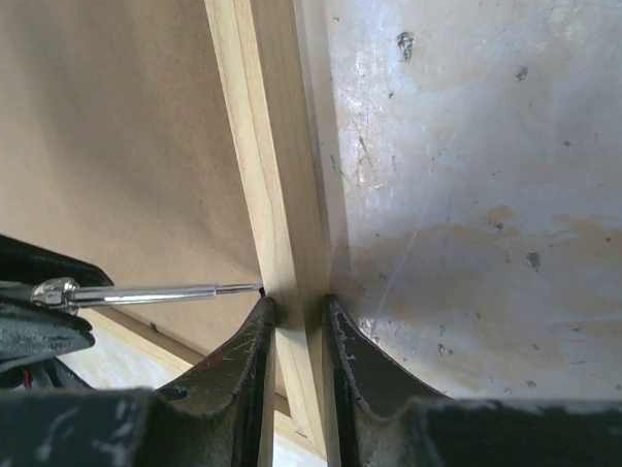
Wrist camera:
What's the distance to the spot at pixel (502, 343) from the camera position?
~4.5 inches.
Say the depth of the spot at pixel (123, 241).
~8.7 inches.
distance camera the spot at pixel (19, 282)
~5.5 inches.
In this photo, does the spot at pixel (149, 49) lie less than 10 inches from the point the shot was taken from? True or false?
True.
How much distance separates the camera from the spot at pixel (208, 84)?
~5.5 inches.
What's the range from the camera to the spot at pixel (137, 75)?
~6.3 inches.
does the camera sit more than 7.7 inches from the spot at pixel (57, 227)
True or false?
True.
